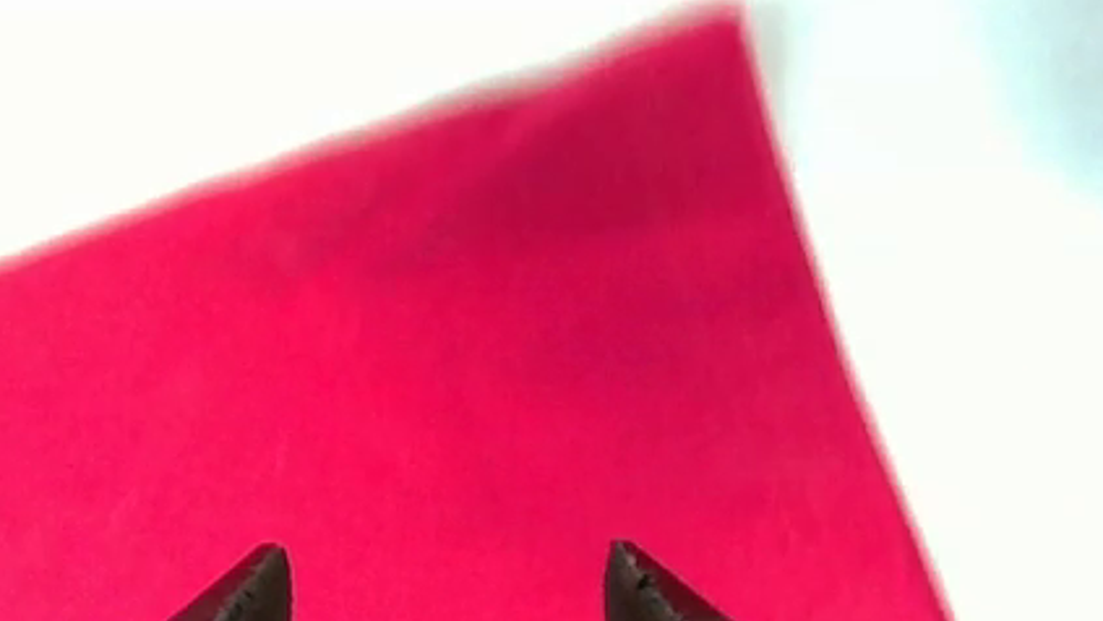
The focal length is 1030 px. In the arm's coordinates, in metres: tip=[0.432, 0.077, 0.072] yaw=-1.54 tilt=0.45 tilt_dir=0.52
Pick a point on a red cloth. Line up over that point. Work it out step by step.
Red cloth: pixel (486, 337)
Going straight down, the gripper lands at: (520, 368)
Offset right in the image ≈ -0.007 m
Offset up in the image ≈ 0.005 m
Image right, in the arm's axes = (cos(yaw), sin(yaw)) = (cos(-1.54), sin(-1.54)) = (0.031, -1.000)
Image up, in the arm's axes = (-sin(yaw), cos(yaw)) = (1.000, 0.031)
Move = offset right * image right + offset up * image up = -0.007 * (0.031, -1.000) + 0.005 * (1.000, 0.031) = (0.005, 0.007) m
Goal = tip + move = (0.432, 0.077) + (0.005, 0.007) = (0.437, 0.084) m
Distance to move = sqrt(0.005^2 + 0.007^2) = 0.009 m
Lined up before the move (within 0.02 m)? 0.009 < 0.02, so yes
